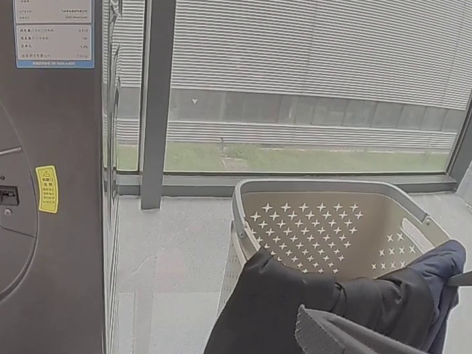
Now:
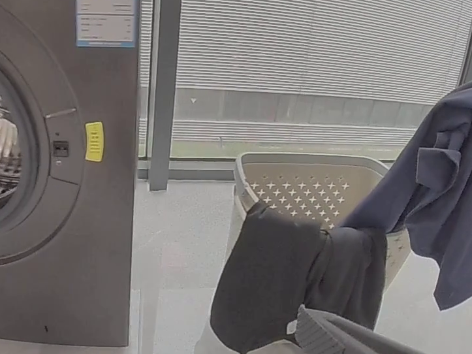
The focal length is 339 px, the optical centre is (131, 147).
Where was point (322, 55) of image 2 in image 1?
[331, 61]
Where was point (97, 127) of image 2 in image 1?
[49, 171]
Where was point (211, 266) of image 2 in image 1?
[205, 300]
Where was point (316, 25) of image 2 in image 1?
[324, 29]
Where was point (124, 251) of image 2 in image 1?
[95, 309]
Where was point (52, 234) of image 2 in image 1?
[9, 288]
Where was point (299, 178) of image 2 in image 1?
[305, 206]
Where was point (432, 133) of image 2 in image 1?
moved
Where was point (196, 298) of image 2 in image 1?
[187, 338]
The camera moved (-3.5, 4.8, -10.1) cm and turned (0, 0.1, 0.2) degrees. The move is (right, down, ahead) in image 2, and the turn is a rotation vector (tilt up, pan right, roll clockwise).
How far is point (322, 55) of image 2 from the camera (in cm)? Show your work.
Match in image 1: (331, 61)
Lens distortion: too large to triangulate
Estimated depth ≈ 117.1 cm
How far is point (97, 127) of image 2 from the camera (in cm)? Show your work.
Match in image 1: (49, 171)
Lens distortion: small
Without the rotation = (49, 171) rotated by (0, -0.1, -0.2) degrees = (48, 171)
Disparity in x = 48 − 97 = -49 px
Pixels from centre = 48 − 131 = -83 px
Depth = (focal length × move right − pixels from centre × move ahead) ÷ disparity = (339 × (-3.5) − (-83) × (-10.1)) ÷ (-49) = (-1186.5 − 838.3) ÷ (-49) = -2024.8 ÷ (-49) = 41.3 cm
